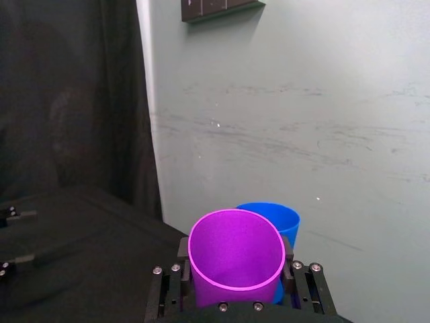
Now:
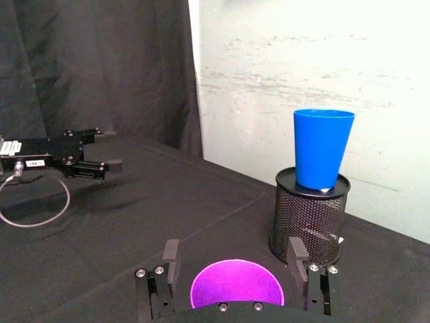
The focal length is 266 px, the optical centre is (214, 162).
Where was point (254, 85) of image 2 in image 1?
[214, 131]
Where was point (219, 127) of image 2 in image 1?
[179, 171]
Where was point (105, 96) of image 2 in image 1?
[49, 144]
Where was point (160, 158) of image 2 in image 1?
[107, 219]
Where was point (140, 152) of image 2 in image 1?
[86, 210]
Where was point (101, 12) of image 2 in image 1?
[44, 55]
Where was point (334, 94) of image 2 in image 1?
[293, 147]
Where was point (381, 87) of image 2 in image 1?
[338, 144]
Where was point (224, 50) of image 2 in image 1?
[183, 93]
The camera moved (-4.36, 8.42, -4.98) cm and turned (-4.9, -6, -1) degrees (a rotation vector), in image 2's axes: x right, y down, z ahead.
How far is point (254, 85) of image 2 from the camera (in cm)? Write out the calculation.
In image 1: (214, 131)
Lens distortion: small
Corrected for the turn = (214, 131) rotated by (4.9, 6, 1) degrees = (243, 108)
Parallax in y = 108 - 85 = 23 px
Pixels from centre = 108 - 162 = -54 px
Depth = (focal length * move down - pixels from centre * move ahead) / parallax = (266 * 8.42 - (-54) * (-4.98)) / 23 = (2239.72 - 268.92) / 23 = 1970.8 / 23 = 85.7 cm
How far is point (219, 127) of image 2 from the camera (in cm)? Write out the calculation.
In image 1: (179, 171)
Lens distortion: small
Corrected for the turn = (179, 171) rotated by (4.9, 6, 1) degrees = (207, 148)
Parallax in y = 148 - 127 = 21 px
Pixels from centre = 148 - 162 = -14 px
Depth = (focal length * move down - pixels from centre * move ahead) / parallax = (266 * 8.42 - (-14) * (-4.98)) / 21 = (2239.72 - 69.72) / 21 = 2170 / 21 = 103.3 cm
